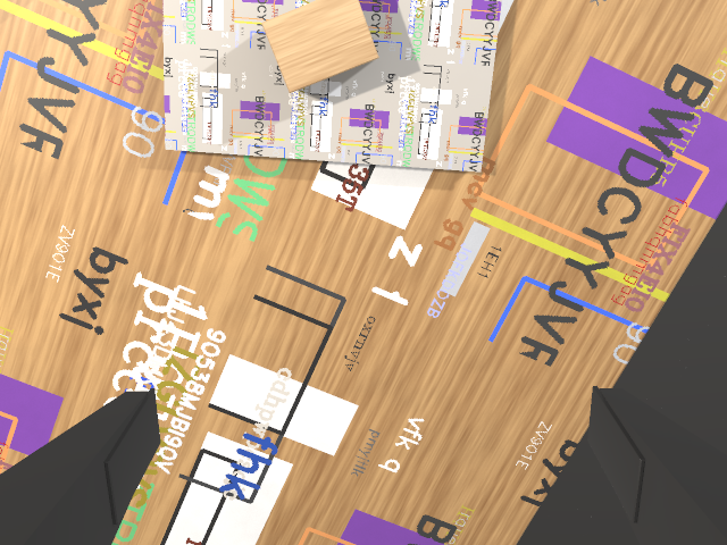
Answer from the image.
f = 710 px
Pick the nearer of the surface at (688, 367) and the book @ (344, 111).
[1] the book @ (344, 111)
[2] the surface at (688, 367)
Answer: [1]
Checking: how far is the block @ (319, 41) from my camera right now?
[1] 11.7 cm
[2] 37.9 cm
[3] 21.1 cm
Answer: [2]
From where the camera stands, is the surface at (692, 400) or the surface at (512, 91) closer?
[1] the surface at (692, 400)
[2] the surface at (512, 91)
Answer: [2]
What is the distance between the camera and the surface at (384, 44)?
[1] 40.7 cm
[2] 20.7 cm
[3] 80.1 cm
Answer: [1]
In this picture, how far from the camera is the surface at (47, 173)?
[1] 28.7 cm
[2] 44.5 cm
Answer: [2]
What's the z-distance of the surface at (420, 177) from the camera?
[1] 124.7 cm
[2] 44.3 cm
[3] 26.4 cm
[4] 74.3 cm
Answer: [2]
